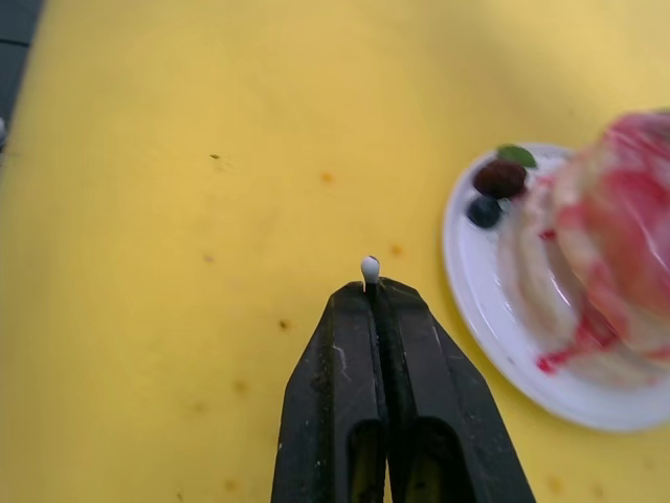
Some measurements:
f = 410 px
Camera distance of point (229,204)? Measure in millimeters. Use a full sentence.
Along the camera's viewing axis, point (229,204) is 148 mm out.
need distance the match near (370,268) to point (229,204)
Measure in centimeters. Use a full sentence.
In the real scene, the match near (370,268) and point (229,204) are separated by 6.9 cm, point to point.
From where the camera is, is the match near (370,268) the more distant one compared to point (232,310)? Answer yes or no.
no
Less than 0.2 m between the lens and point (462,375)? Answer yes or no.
yes
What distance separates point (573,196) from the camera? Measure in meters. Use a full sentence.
The z-distance from the camera to point (573,196) is 0.129 m.
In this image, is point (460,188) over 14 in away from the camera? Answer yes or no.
no
